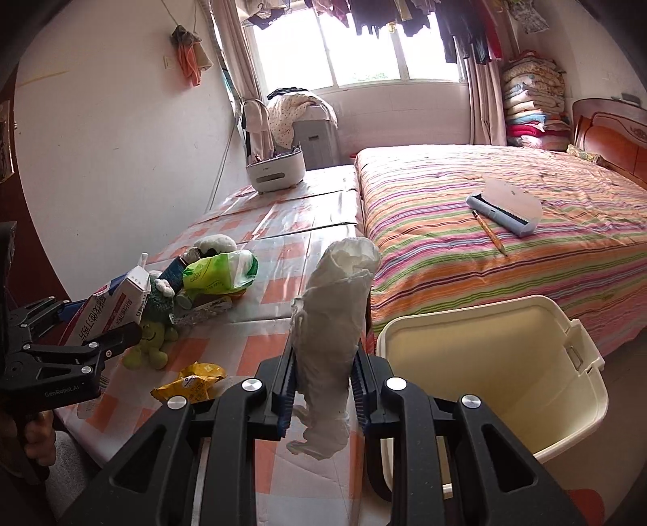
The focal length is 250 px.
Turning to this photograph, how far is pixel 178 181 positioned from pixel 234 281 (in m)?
0.972

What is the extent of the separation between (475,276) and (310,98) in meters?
2.151

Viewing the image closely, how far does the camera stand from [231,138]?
1394 millimetres

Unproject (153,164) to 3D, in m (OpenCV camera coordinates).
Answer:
(-0.696, -0.456, 0.773)

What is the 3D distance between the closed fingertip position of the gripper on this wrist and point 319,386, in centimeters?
3.2

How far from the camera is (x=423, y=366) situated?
0.247m

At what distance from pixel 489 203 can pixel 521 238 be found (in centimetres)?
12.4

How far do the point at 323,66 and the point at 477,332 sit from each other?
2.873 metres

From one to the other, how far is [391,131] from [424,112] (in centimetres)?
45.6

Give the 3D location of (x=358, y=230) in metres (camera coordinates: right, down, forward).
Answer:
(0.064, -0.083, 0.454)

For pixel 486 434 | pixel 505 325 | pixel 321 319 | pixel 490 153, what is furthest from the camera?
pixel 490 153

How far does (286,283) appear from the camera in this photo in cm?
34.5

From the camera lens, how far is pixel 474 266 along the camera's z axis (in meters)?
0.289

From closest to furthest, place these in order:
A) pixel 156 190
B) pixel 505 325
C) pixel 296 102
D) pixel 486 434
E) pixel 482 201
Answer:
pixel 486 434 < pixel 505 325 < pixel 482 201 < pixel 156 190 < pixel 296 102

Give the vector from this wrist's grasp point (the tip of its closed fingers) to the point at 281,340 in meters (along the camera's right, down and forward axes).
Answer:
(-0.045, 0.033, 0.126)

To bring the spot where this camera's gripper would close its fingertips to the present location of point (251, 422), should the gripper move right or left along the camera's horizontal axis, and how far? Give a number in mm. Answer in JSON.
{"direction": "left", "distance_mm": 23}

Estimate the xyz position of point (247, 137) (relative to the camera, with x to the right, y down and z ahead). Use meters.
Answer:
(-0.559, -1.012, 1.570)

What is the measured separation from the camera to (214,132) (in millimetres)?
1199

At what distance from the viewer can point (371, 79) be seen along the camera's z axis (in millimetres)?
2015

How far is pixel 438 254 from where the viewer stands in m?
0.315

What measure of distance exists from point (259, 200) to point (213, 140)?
773 millimetres

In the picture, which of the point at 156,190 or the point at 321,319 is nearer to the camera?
the point at 321,319

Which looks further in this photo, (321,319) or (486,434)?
(321,319)

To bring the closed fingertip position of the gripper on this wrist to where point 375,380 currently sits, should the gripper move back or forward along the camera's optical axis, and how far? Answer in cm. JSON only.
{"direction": "back", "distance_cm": 4.7}

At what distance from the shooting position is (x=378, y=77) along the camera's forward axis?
1997 millimetres

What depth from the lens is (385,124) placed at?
225.6 centimetres

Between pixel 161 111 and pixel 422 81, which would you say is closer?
pixel 161 111
